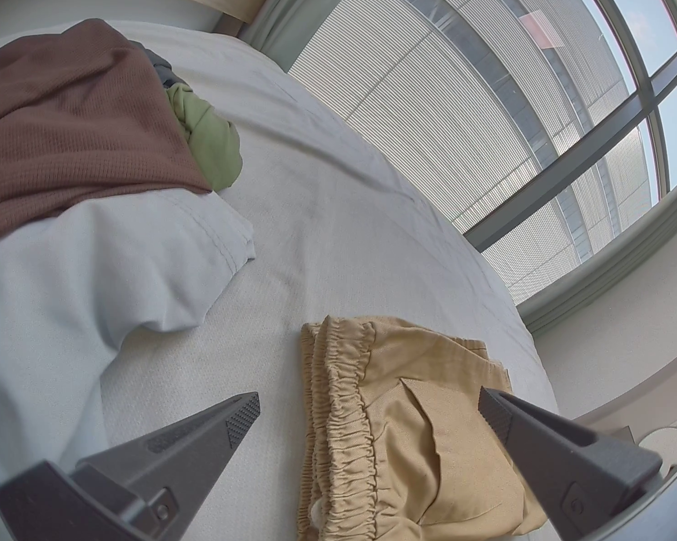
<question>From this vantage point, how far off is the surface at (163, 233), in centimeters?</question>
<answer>Approx. 10.8 centimeters.</answer>
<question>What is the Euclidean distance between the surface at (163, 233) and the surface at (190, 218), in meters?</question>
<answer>Approx. 0.024 meters.</answer>
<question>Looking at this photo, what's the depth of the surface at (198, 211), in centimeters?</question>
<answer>Approx. 13.9 centimeters.</answer>
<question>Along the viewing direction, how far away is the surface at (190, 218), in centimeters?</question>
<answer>Approx. 13.0 centimeters.</answer>
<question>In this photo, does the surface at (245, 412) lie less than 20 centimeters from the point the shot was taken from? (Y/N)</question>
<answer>Y.</answer>
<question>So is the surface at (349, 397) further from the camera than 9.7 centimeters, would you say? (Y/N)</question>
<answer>Y.</answer>
